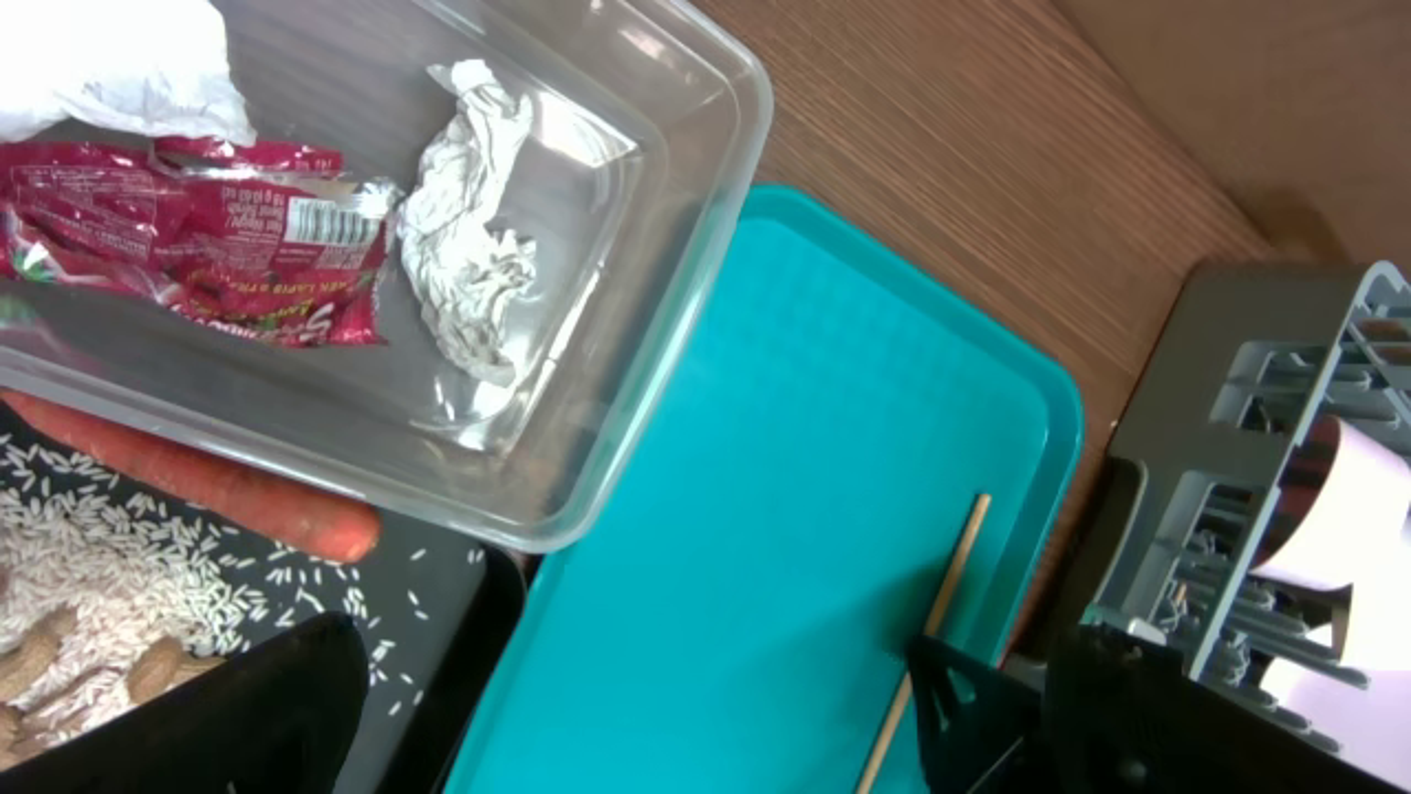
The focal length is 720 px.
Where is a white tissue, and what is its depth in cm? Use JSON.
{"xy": [468, 263], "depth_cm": 28.3}
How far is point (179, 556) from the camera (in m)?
0.27
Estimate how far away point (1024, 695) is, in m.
0.35
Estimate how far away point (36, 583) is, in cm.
25.4
